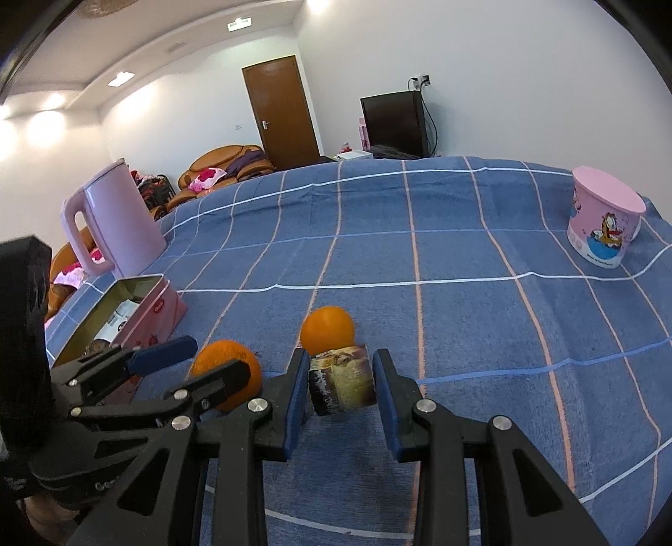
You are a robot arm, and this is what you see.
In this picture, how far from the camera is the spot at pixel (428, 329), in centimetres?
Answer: 17 centimetres, roughly.
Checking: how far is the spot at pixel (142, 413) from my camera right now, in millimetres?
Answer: I'd estimate 76 millimetres.
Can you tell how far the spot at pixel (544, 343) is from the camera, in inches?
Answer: I'd say 5 inches.
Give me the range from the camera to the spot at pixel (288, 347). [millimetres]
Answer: Roughly 186 millimetres from the viewpoint.
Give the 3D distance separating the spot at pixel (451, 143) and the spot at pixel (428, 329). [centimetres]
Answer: 148 centimetres or so.
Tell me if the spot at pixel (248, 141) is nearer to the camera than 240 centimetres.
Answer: nope
